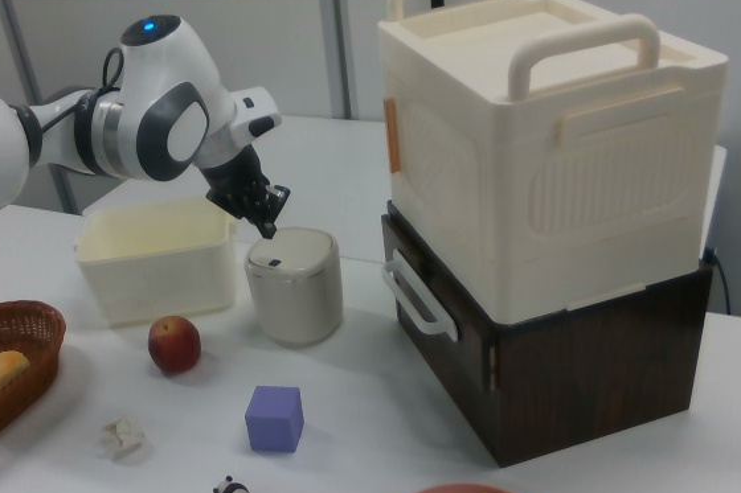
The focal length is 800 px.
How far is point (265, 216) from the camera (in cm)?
109.8
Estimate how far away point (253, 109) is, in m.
0.970
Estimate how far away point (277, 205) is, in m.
1.051
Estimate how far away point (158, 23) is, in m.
0.872
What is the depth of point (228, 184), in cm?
101.4
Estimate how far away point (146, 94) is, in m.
0.848
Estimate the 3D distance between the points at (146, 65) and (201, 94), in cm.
7.4
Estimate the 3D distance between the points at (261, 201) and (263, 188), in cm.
2.9
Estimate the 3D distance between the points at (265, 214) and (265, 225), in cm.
2.7
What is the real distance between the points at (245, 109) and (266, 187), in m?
0.116
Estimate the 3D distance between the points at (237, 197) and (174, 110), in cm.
23.5
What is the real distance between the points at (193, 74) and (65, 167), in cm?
18.1
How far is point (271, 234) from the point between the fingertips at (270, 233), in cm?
1.4
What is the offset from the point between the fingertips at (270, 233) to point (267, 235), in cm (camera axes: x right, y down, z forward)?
-0.3, 0.5, -1.4
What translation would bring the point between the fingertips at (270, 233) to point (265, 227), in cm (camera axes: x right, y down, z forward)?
-0.6, -0.5, -2.5
